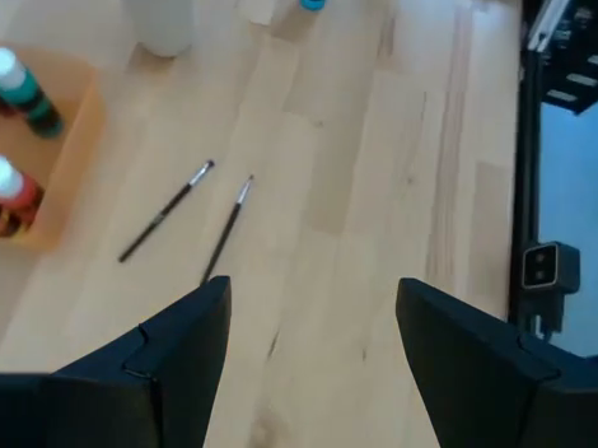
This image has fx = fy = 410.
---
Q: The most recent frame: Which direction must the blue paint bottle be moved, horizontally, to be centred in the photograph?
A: Right.
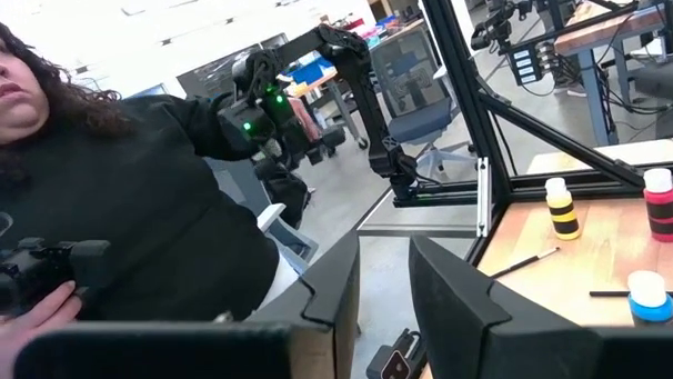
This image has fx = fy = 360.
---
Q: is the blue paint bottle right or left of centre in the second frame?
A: Right.
